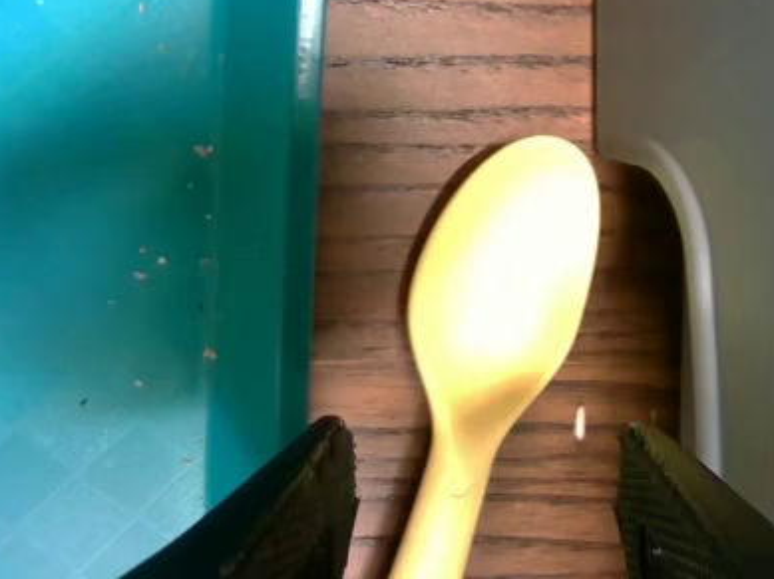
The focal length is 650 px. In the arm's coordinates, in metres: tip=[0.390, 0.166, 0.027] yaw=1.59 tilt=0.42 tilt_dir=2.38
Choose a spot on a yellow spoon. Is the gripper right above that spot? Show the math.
Yellow spoon: at (500, 283)
Where the gripper would land: (448, 400)
Offset right in the image ≈ 0.009 m
Offset up in the image ≈ 0.021 m
Image right, in the arm's axes = (cos(yaw), sin(yaw)) = (cos(1.59), sin(1.59)) = (-0.019, 1.000)
Image up, in the arm's axes = (-sin(yaw), cos(yaw)) = (-1.000, -0.019)
Move = offset right × image right + offset up × image up = 0.009 × (-0.019, 1.000) + 0.021 × (-1.000, -0.019) = (-0.021, 0.009) m
New position = tip + move = (0.390, 0.166) + (-0.021, 0.009) = (0.369, 0.175) m
Length of the move = √((-0.021)² + 0.009²) = 0.023 m
Lined up (within 0.02 m)? 0.023 ≥ 0.02, so no
